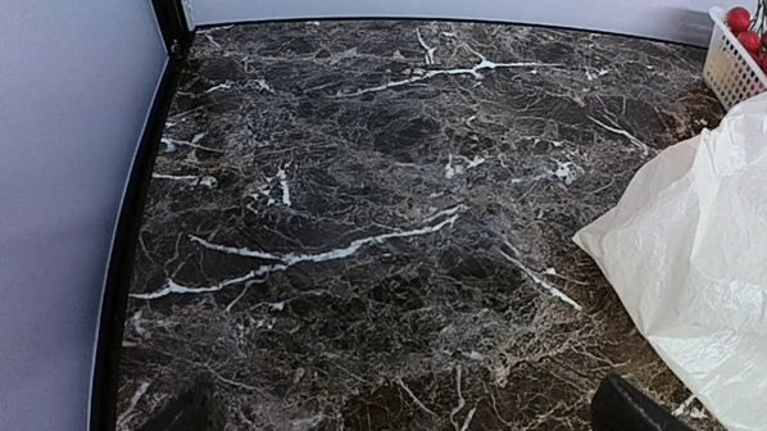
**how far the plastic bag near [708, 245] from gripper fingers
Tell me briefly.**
Around 261 mm, I'd say.

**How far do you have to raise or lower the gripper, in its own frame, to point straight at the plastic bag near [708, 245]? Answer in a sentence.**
The gripper should go 57 mm down.

